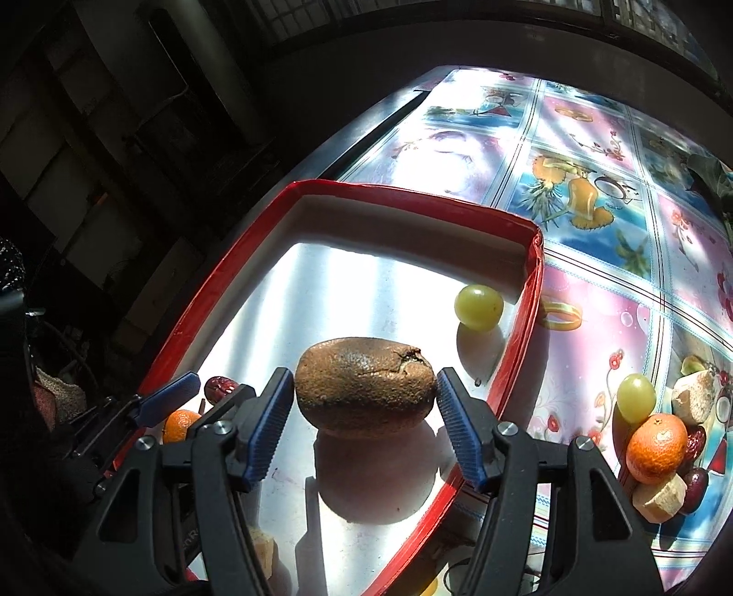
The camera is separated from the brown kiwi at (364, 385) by 9.9cm.
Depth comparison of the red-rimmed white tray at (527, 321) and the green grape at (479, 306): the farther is the green grape.
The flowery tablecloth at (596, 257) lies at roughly 14.0cm from the camera.
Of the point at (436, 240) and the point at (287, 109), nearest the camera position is the point at (436, 240).
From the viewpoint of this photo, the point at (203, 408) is 16.8cm away.
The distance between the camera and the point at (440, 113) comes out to 29.1cm.
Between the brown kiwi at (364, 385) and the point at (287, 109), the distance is 184.9cm.
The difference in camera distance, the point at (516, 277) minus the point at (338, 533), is 4.2cm.
